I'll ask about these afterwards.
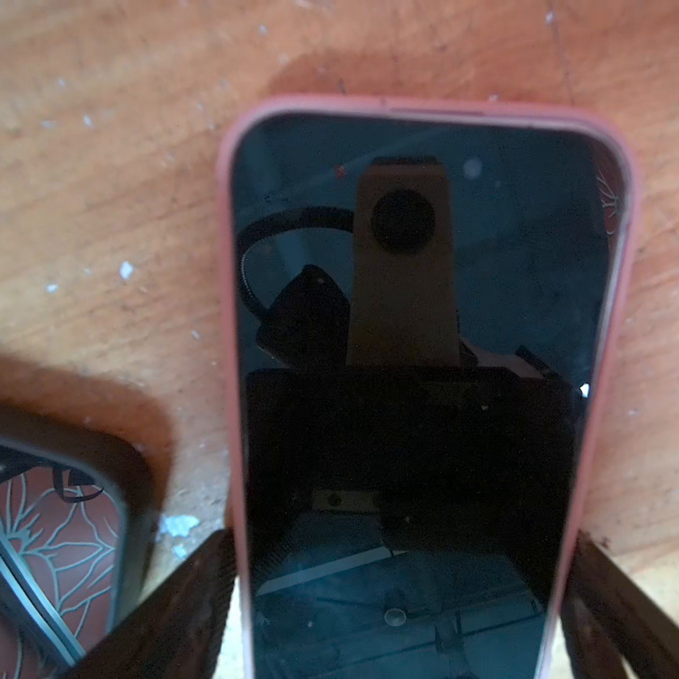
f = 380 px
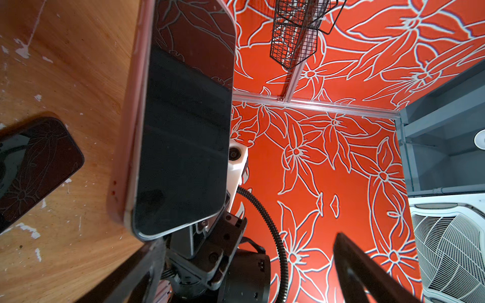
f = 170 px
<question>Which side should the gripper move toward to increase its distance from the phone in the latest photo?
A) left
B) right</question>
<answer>B) right</answer>
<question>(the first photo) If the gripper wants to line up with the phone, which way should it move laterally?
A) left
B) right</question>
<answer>B) right</answer>
